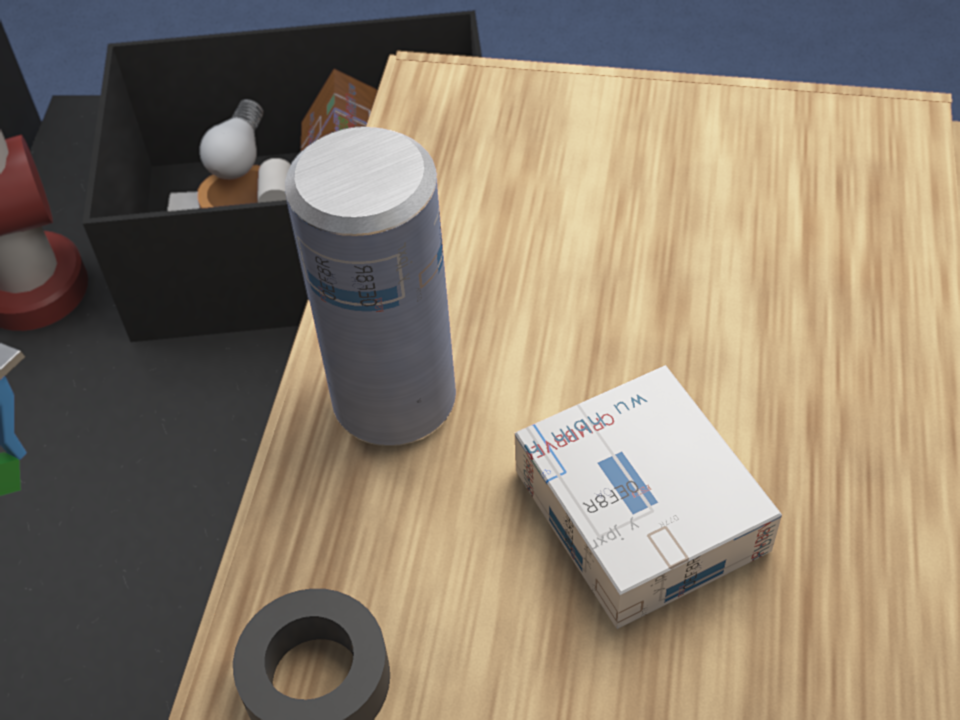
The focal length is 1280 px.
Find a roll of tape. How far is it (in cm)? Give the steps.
Location: (300, 627)
Edges: (234, 653), (386, 653)
Apparent size = 386 − 234 = 152 px
True size ≈ 5.5 cm
Depth = focal length × true size / apparent size = 1280 × 5.5 / 152 = 46.3 cm
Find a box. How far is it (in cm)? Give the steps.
Location: (644, 495)
Edges: (589, 399), (706, 583)
Apparent size = √((706 − 589)² + (583 − 399)²) = 218 px
True size ≈ 8.4 cm
Depth = focal length × true size / apparent size = 1280 × 8.4 / 218 = 49.3 cm
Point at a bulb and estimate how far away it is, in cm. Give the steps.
Location: (232, 143)
Edges: (223, 178), (234, 114)
Apparent size = √((234 − 223)² + (178 − 114)²) = 65 px
True size ≈ 6.8 cm
Depth = focal length × true size / apparent size = 1280 × 6.8 / 65 = 133.9 cm
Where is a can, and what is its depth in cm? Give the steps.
Location: (376, 281)
Edges: (309, 301), (444, 271)
Apparent size = √((444 − 309)² + (301 − 271)²) = 138 px
True size ≈ 5.1 cm
Depth = focal length × true size / apparent size = 1280 × 5.1 / 138 = 47.3 cm
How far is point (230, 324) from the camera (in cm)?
127.7
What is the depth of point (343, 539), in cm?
50.6
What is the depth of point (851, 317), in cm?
56.6
